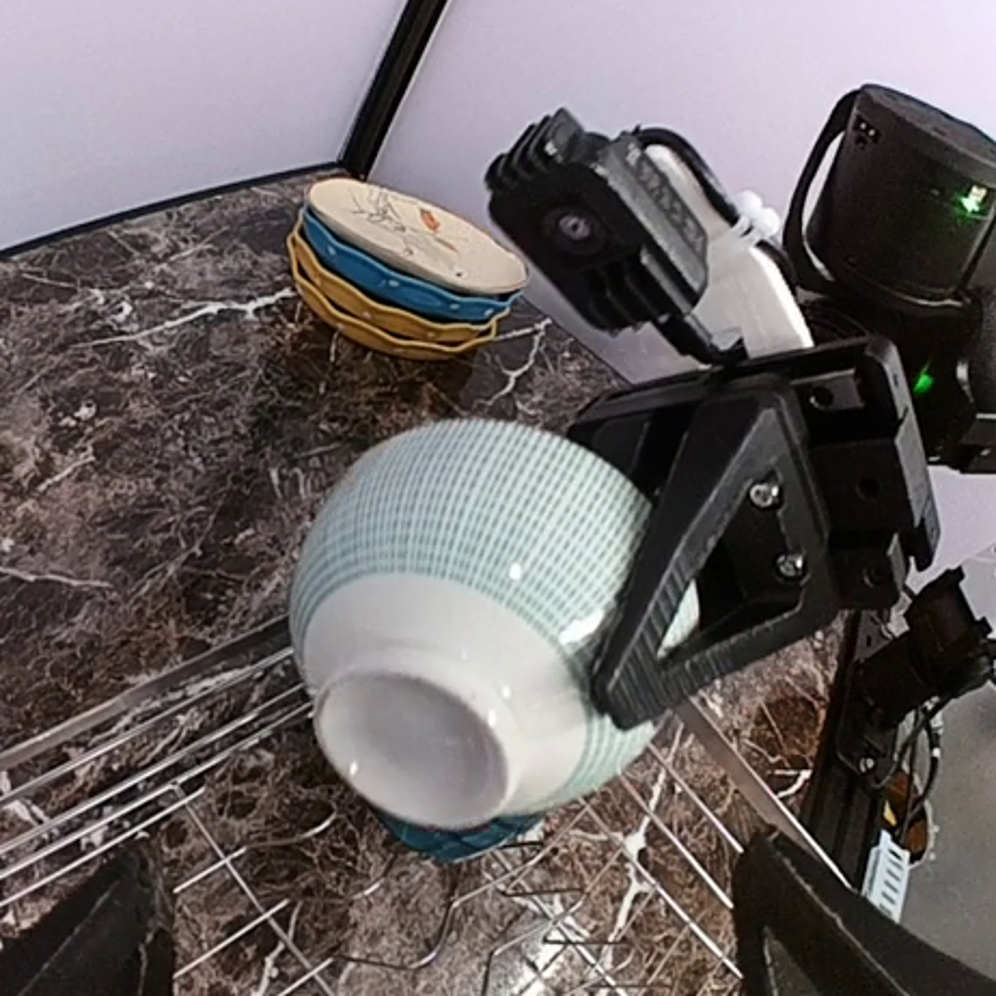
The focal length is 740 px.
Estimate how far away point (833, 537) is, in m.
0.173
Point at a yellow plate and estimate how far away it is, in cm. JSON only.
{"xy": [402, 324], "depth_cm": 54.6}
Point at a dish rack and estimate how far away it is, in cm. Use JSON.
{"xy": [300, 906], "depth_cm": 29.8}
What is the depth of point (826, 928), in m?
0.064
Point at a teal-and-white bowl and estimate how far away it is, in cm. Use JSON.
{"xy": [464, 563], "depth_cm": 15.2}
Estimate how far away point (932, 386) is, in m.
0.227
